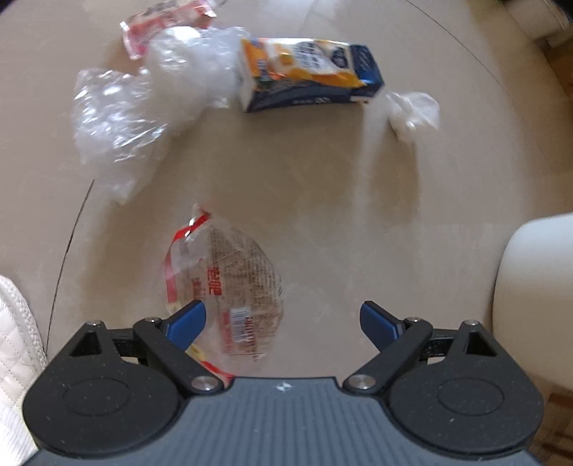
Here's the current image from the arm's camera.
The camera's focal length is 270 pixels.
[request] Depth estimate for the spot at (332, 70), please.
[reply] 15.4 centimetres
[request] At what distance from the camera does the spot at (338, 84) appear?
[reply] 16.2 centimetres
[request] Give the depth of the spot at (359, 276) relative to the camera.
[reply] 20.6 centimetres
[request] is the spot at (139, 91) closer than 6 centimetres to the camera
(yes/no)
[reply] No
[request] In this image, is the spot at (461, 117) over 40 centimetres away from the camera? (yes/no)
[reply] No
